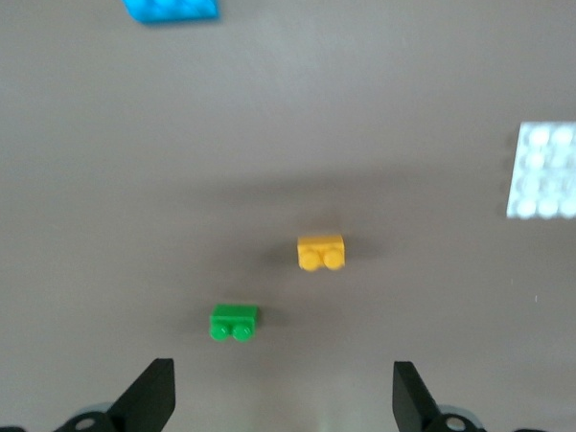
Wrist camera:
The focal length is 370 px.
Lining up the fingers on the blue brick seen at <164, 11> means moving them 149 mm to the left and 280 mm up.
The off-center distance of the block seen at <319, 252> from the gripper centerline is 24 mm to the right.
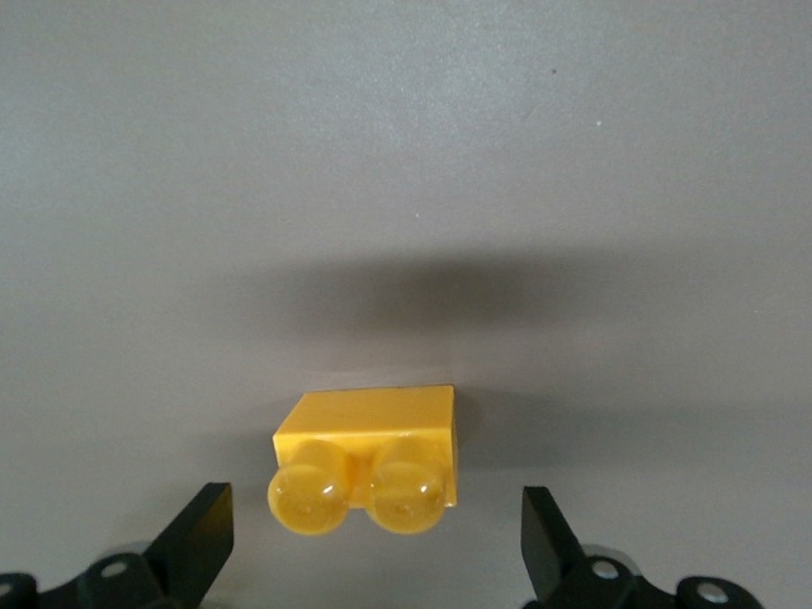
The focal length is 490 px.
Lining up the fingers on the yellow block seen at <373, 449> means moving them 2 mm to the left and 13 mm up.
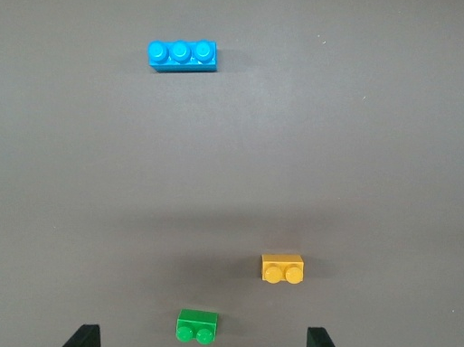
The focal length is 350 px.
Lining up the fingers on the block seen at <179, 55> means moving them 56 mm to the left and 235 mm up.
